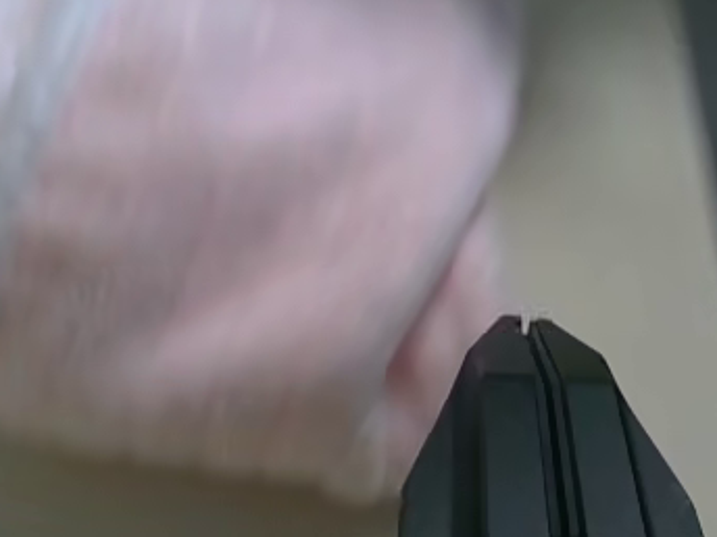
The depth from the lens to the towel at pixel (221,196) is 15.0 centimeters.
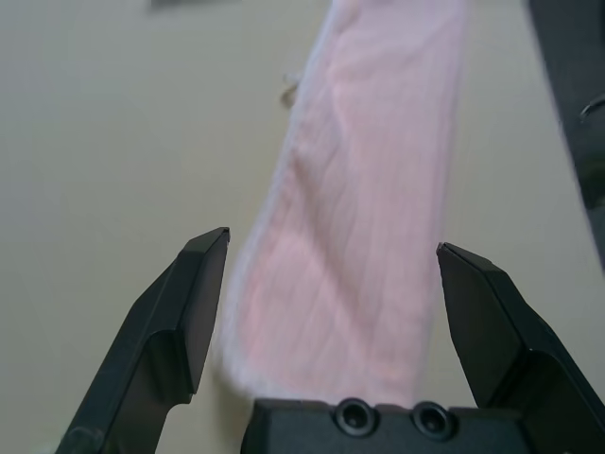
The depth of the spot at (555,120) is 24.8 centimeters.
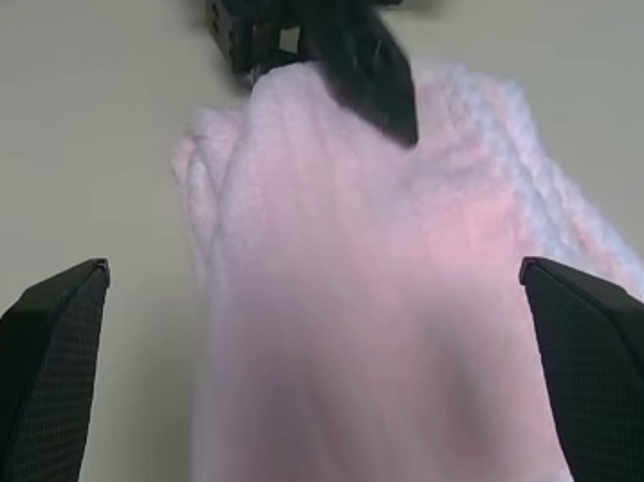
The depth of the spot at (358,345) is 22.2 centimeters.
